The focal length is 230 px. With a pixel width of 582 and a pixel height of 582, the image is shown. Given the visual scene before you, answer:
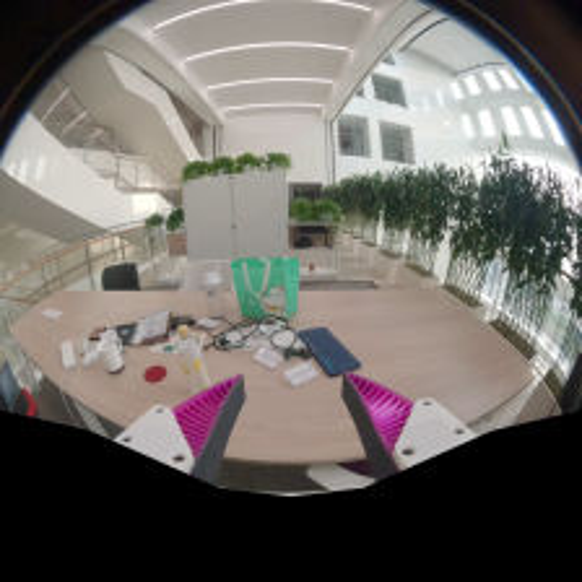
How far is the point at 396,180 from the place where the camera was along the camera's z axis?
10.124ft

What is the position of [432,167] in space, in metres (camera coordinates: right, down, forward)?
(1.854, -1.605, 2.212)

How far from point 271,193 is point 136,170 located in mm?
4332

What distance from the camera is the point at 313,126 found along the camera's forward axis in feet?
22.230

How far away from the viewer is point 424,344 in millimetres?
742

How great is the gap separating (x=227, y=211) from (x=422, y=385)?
3.213 metres

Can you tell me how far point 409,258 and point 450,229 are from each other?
1084 mm

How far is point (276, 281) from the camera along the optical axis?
0.912 meters

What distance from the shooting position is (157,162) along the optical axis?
4855 mm

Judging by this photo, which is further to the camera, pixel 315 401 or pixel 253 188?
pixel 253 188

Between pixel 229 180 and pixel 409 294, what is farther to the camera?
pixel 229 180

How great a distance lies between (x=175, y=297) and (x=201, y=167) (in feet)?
8.668

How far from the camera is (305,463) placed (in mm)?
382

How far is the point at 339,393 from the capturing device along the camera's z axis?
0.567 meters

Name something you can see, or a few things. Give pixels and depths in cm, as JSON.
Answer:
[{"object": "desk", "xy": [391, 333], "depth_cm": 83.2}]

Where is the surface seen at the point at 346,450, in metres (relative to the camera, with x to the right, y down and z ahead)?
(0.121, 0.350, 0.391)

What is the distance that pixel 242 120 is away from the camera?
21.981ft

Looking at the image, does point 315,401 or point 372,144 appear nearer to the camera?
point 315,401
